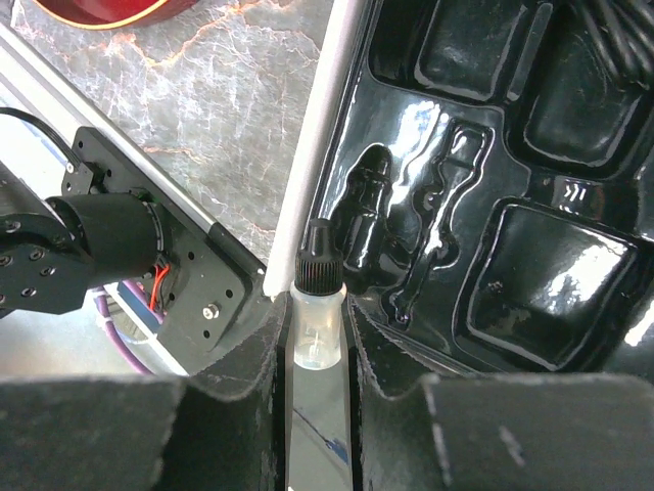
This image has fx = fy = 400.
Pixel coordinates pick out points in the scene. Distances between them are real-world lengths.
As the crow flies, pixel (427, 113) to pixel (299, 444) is 225 mm.
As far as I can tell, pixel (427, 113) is 148 mm from the camera.
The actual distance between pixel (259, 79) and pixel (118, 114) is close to 135 mm.
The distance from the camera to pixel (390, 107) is 153 mm.
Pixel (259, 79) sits 240 mm from the camera.
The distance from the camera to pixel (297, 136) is 234 mm.
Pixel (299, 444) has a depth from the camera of 267 mm.
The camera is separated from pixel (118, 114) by 304 mm.
